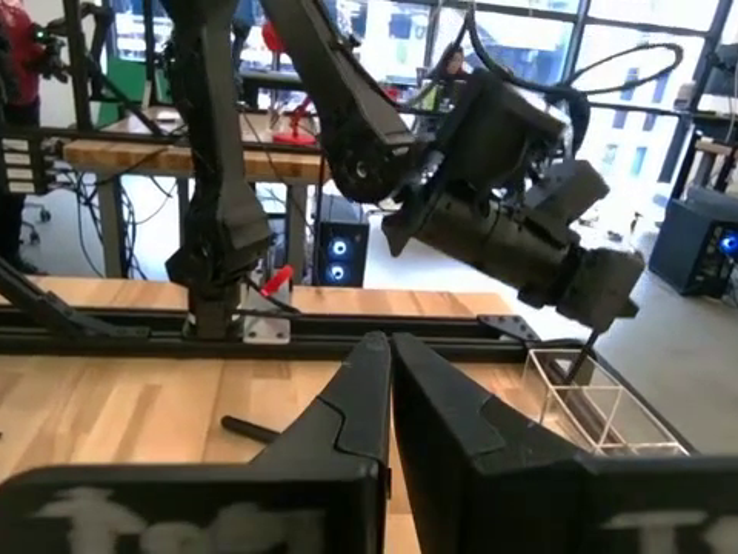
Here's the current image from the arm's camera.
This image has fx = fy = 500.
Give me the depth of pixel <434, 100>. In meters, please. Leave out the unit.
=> 3.55
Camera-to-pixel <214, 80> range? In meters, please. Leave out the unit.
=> 0.44
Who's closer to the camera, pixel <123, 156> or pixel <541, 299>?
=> pixel <541, 299>
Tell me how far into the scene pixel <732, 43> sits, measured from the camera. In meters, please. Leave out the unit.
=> 3.37
